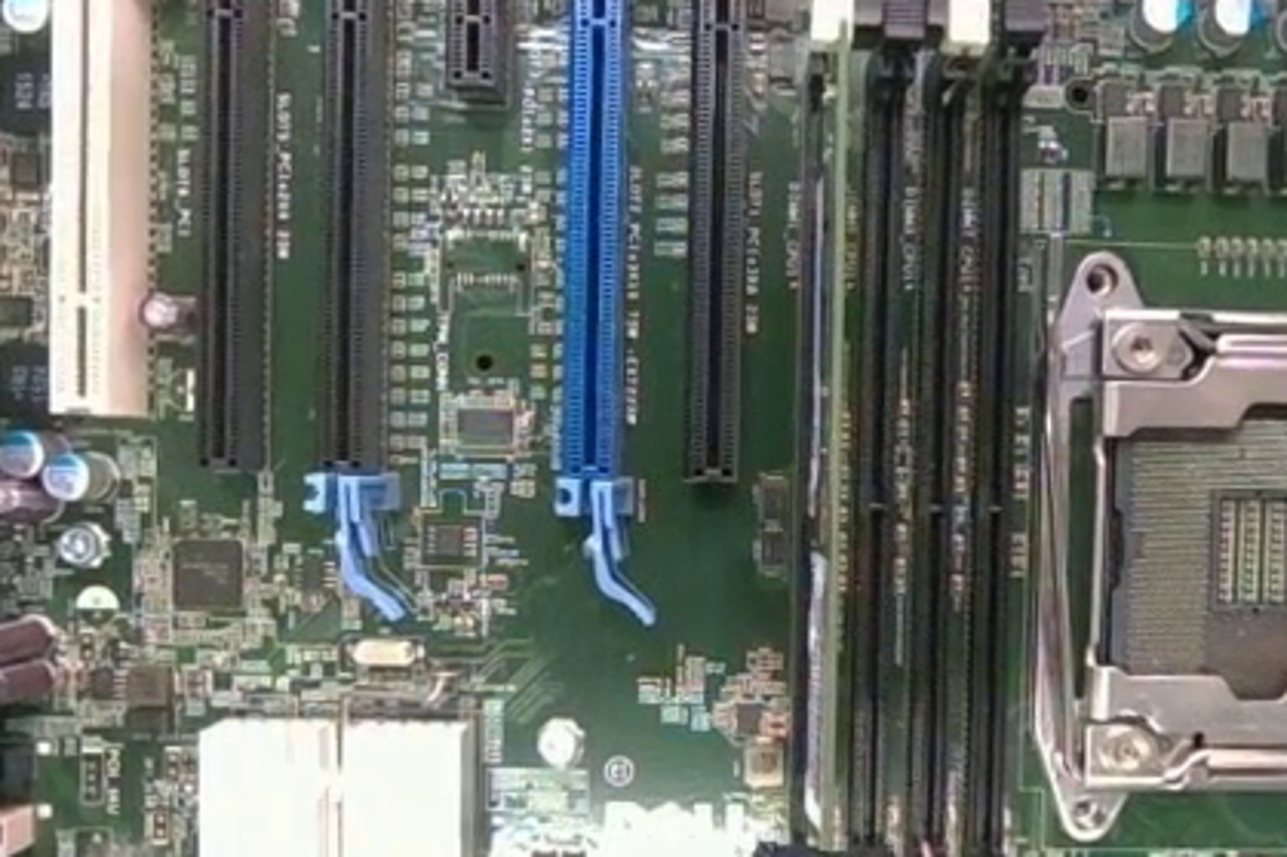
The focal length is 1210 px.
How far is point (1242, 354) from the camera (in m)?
0.207
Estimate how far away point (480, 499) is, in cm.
21.0
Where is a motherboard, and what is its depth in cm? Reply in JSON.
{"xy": [999, 324], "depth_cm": 21.0}
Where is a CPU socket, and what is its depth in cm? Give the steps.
Pixel: (1257, 569)
Edge pixels: (1265, 314), (1265, 787)
Span in the image = 787 - 314 = 473 px
Actual span ≈ 8.3 cm
Distance = focal length * actual span / span in the image = 1210 * 8.3 / 473 = 21.2 cm
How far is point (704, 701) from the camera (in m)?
0.212
